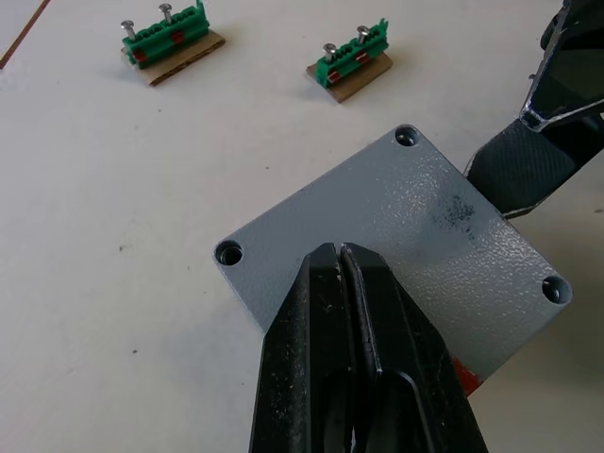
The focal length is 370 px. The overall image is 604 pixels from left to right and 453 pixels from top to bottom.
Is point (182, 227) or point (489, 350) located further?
point (182, 227)

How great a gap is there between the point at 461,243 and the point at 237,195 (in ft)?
0.341

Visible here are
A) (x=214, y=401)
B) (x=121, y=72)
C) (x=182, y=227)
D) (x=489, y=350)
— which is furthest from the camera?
(x=121, y=72)

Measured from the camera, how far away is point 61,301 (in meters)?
0.151

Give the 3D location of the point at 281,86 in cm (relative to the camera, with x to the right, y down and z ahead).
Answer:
(-1.2, -7.7, 20.4)

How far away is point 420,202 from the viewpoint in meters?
0.115

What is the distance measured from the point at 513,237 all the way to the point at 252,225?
0.254ft

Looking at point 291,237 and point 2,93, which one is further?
point 2,93

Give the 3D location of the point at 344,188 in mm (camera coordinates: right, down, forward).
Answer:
(13, -12, 117)

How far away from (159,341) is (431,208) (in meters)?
0.115

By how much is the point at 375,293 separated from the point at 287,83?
0.163 metres

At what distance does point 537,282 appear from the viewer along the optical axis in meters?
0.102

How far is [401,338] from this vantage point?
0.064 m

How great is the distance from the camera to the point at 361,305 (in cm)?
7.0

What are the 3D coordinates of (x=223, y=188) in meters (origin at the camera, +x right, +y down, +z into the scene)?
(-0.038, -0.018, 0.176)

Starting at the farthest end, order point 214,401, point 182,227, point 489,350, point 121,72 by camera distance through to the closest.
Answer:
point 121,72 > point 182,227 > point 214,401 > point 489,350

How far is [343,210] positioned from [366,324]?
52 millimetres

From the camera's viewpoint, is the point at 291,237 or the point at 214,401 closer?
the point at 291,237

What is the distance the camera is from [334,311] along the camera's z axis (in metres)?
0.068

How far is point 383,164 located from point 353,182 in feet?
0.040

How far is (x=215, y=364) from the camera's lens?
145 mm

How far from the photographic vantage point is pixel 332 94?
20.1 cm

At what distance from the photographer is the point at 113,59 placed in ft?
0.668
